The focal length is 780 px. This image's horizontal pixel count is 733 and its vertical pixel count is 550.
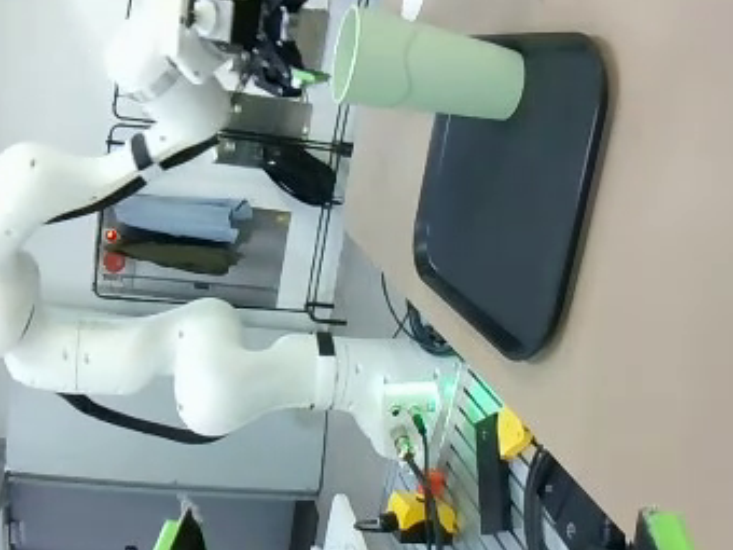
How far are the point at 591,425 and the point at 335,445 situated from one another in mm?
4309

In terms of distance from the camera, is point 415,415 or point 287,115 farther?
point 287,115

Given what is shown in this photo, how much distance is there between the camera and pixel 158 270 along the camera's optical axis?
4433 millimetres

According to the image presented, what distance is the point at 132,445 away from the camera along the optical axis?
182.86 inches

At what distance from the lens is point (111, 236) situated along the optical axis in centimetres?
420.4

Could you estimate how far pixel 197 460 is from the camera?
478.6 centimetres

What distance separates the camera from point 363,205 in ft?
3.830

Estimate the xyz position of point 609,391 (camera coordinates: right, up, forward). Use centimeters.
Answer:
(16.3, -7.7, 50.4)

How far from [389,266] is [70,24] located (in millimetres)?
3697

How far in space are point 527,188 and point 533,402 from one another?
0.180 m

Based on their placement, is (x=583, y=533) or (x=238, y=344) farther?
(x=238, y=344)

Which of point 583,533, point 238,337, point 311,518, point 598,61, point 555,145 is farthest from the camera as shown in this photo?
point 311,518

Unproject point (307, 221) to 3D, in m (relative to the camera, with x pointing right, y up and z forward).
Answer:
(-0.350, 0.318, 4.596)

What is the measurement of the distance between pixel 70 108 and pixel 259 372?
3562 mm

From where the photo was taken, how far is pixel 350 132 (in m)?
4.443

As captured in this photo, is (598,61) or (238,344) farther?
(238,344)

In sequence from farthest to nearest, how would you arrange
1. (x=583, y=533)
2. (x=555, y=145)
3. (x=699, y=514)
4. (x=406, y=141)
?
(x=406, y=141)
(x=583, y=533)
(x=555, y=145)
(x=699, y=514)

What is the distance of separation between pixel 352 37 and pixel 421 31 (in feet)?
0.213

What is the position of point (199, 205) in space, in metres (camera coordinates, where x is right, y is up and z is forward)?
(-0.917, 0.382, 4.227)

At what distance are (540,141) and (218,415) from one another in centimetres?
62.9

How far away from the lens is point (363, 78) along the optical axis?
63.1 centimetres

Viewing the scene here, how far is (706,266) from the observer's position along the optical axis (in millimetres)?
423

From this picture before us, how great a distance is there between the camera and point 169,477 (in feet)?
15.709
